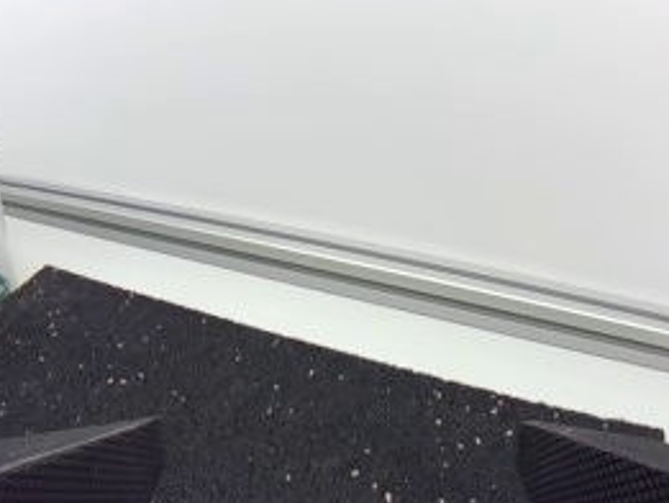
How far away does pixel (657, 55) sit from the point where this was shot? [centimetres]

Roughly 35.6 cm

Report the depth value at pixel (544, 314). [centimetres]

Roughly 45.5 cm

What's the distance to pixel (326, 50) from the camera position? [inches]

Roughly 18.5 in

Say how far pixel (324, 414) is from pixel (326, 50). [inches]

Roughly 11.5 in

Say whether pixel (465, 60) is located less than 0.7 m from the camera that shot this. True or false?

True

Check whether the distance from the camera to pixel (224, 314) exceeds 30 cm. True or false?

True

